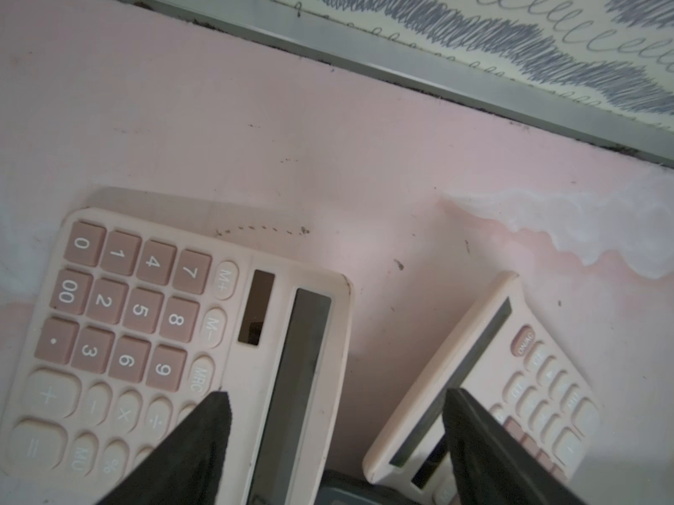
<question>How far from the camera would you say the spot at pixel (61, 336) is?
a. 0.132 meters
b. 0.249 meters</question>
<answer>a</answer>
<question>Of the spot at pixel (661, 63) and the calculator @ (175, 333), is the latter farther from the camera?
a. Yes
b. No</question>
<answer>b</answer>
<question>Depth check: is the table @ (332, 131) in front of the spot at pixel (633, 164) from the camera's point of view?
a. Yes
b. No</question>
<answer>a</answer>
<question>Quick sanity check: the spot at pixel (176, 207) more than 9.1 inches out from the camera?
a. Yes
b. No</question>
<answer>b</answer>
